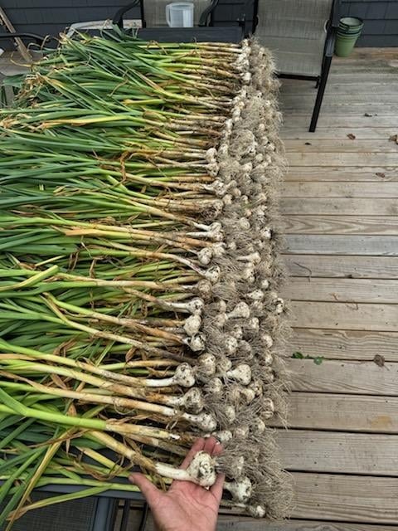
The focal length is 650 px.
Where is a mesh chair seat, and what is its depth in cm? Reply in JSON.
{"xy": [295, 54], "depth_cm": 415.7}
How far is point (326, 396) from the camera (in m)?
2.865
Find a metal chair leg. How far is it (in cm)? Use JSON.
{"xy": [320, 94], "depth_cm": 400.3}
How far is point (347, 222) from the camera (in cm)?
348.6
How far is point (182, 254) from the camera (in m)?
2.416
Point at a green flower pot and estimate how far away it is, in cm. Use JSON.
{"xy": [347, 35], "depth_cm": 484.1}
